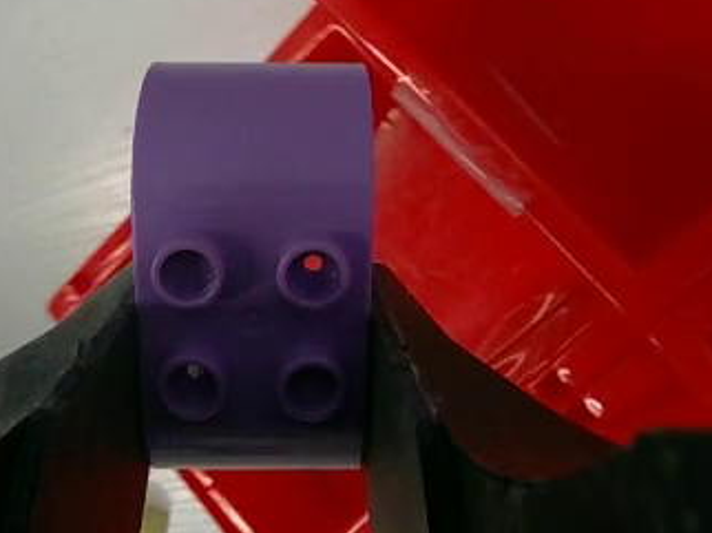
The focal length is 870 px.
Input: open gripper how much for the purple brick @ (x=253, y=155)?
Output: About 3 cm.
